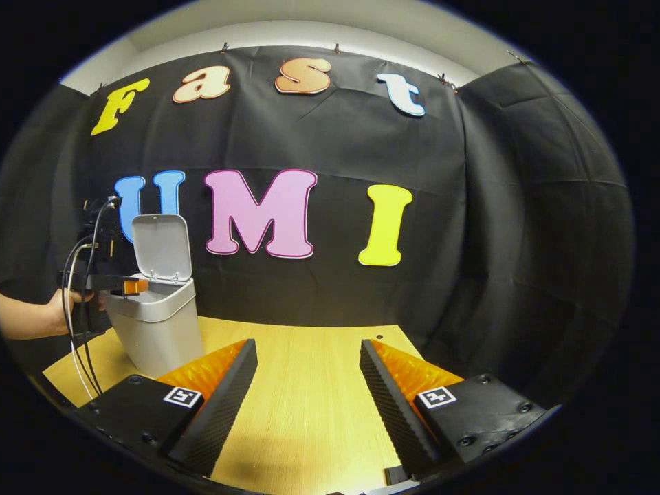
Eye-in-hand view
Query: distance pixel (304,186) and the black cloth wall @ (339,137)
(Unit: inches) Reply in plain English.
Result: I'd say 7.7 in.
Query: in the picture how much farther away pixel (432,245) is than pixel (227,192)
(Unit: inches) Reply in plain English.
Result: About 6.2 in.
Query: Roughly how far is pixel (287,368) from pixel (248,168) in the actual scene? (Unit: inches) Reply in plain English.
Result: Approximately 24.5 in.
